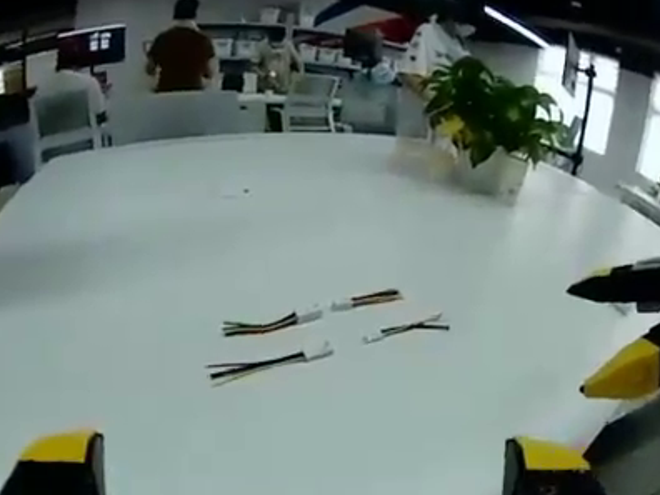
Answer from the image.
Measured from the camera, the spot at <230, 7> is 4.55 meters away.
Between the spot at <485, 47> and the spot at <274, 50>, the lens is nearest to the spot at <274, 50>.
Between the spot at <40, 405> and the spot at <210, 210>, the object deeper in the scene is the spot at <210, 210>.
The estimated depth of the spot at <47, 122> from the camera is 1.64 meters.
